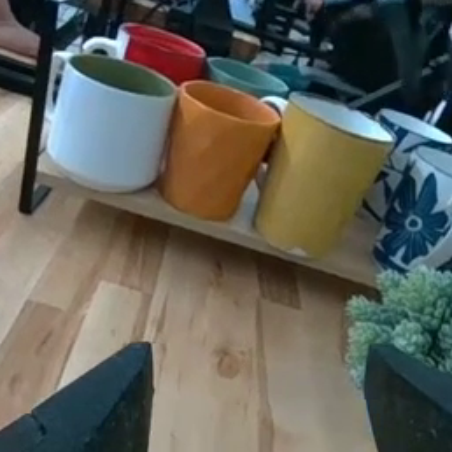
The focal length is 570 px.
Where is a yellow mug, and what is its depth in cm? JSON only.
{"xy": [335, 144], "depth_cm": 45.2}
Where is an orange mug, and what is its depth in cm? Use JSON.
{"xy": [225, 125], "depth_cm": 44.8}
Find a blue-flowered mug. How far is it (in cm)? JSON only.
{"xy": [444, 195], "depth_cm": 47.3}
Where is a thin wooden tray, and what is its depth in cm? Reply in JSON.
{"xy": [346, 263], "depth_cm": 52.4}
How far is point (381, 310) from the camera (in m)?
0.369
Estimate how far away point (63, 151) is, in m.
0.471
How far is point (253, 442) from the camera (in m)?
0.367
